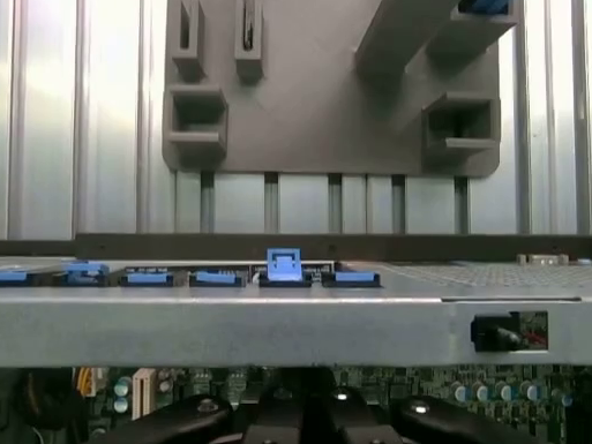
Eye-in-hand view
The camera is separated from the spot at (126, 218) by 276 mm.
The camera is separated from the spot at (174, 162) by 276 mm.
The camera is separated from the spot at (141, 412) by 245 mm.
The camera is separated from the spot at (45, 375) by 206 mm.
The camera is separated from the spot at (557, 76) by 295 mm.
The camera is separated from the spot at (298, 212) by 284 mm.
